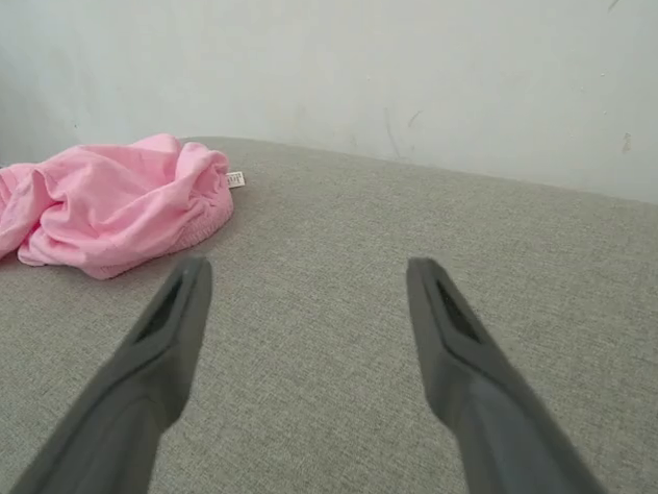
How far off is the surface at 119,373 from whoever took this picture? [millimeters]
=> 77 millimeters
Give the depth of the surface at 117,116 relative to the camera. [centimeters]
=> 101.3 centimeters
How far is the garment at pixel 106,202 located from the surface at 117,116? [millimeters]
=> 758 millimeters
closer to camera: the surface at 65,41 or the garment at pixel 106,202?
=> the garment at pixel 106,202
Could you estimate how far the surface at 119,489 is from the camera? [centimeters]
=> 6.6 centimeters
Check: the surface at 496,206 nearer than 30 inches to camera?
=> yep
